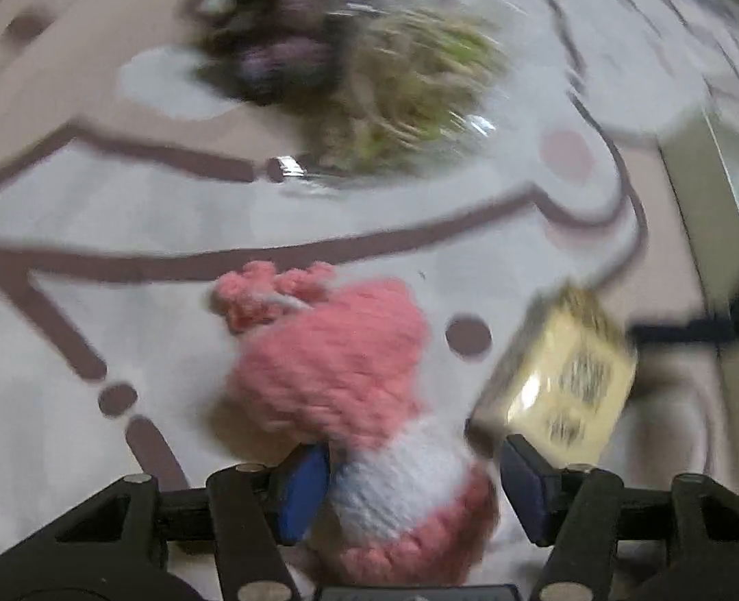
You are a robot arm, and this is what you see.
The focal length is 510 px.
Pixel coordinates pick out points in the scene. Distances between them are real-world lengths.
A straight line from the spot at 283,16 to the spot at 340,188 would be 78mm long.
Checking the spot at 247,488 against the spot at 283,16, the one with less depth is the spot at 247,488.
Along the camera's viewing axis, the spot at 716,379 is 274mm out.
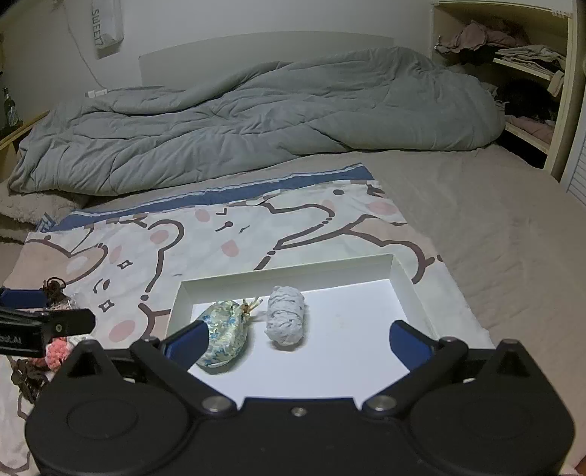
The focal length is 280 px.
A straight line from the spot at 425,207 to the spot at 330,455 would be 623mm long.
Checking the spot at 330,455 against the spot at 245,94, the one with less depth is the spot at 330,455.
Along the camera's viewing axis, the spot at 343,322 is 361mm out.
